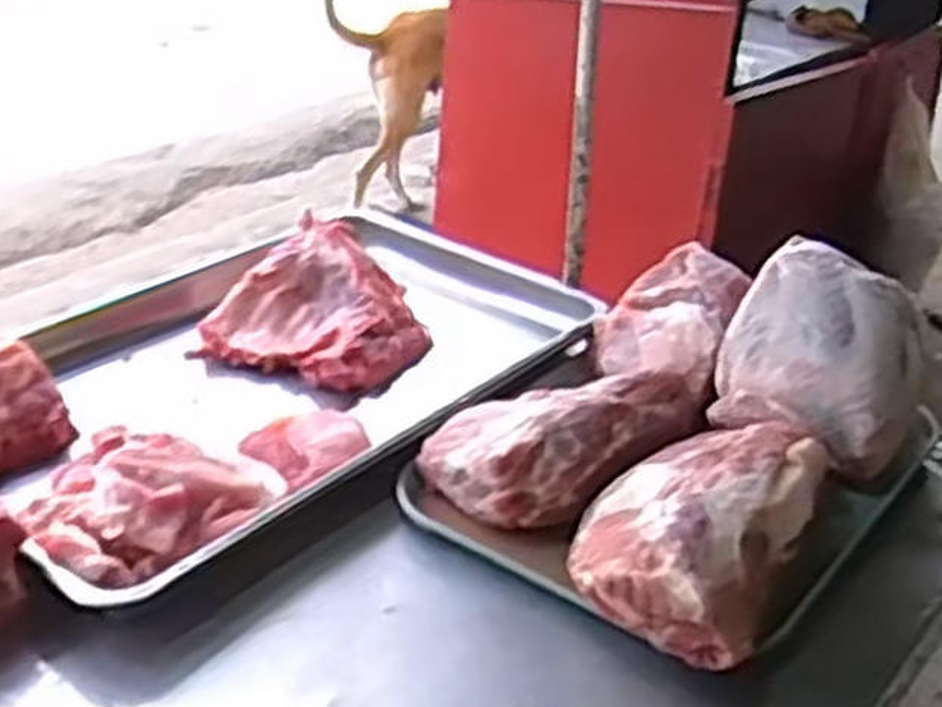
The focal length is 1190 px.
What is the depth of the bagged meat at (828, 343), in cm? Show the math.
Endpoints: (806, 238), (735, 427)
True size ~ 18.2 cm
Apparent size = sqrt((806 - 735)**2 + (427 - 238)**2) = 202 px
Depth = focal length * true size / apparent size = 1190 * 18.2 / 202 = 107.2 cm
